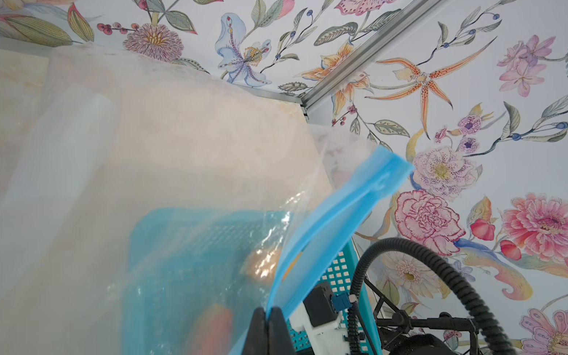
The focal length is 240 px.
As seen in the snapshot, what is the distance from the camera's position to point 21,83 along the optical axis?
27.2 centimetres

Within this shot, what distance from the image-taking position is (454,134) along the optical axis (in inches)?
22.08

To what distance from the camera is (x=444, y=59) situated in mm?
562

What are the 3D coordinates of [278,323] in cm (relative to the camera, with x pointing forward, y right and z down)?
(8.2, -0.2, 4.7)

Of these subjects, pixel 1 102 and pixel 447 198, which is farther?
pixel 447 198

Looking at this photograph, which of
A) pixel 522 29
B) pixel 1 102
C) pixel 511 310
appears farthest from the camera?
pixel 511 310

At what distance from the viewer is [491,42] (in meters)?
0.513

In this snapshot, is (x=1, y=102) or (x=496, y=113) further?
(x=496, y=113)

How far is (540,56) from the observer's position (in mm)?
472

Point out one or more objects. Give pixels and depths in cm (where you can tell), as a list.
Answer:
- basket (340,274): 42.7 cm
- zip-top bag (169,183)

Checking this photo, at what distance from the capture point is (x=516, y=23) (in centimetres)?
48.9

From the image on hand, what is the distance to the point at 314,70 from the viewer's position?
65.9cm

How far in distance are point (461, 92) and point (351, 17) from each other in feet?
0.910

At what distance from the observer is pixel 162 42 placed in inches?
15.39

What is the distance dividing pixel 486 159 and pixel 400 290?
0.353m

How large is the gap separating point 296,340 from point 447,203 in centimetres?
49.9

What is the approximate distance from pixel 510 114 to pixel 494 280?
31.7 cm

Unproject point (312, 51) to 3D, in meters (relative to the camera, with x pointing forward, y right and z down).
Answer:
(0.579, 0.062, -0.273)
